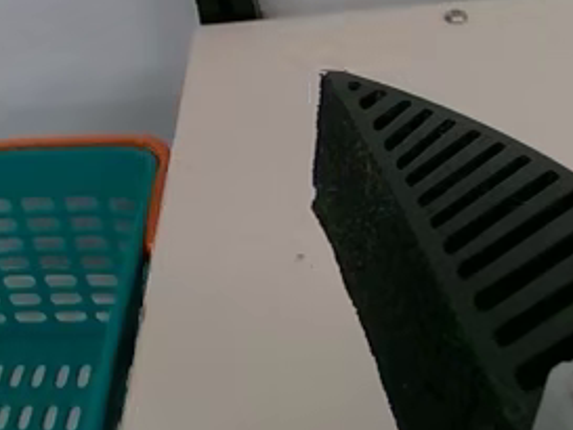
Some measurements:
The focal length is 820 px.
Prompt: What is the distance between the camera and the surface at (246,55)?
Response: The camera is 20.4 in from the surface at (246,55).

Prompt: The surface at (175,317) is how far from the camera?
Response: The depth is 14.7 in.

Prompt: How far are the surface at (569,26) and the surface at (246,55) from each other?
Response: They're about 7.5 in apart.

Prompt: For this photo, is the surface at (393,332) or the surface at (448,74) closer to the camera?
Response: The closer one is the surface at (393,332).

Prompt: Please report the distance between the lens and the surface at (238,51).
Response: The surface at (238,51) sits about 20.5 in away.

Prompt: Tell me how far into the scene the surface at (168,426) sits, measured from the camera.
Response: Somewhere near 13.2 in.

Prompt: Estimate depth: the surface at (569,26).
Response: Somewhere near 19.9 in.

